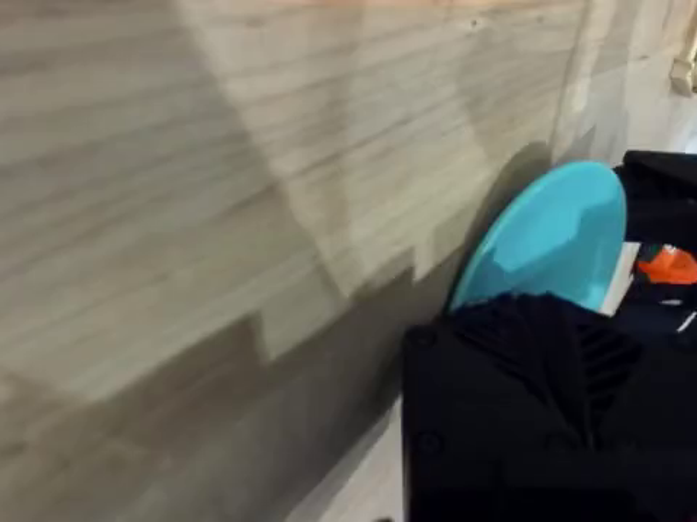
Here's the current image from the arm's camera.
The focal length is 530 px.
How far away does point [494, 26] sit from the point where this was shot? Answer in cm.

14.2cm or so.

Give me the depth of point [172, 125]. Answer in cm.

7.4cm, roughly.

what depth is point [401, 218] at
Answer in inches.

I'd say 5.4in.

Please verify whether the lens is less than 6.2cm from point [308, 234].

nope

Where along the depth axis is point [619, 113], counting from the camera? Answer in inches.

Somewhere near 12.7in.

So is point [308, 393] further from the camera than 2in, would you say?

yep

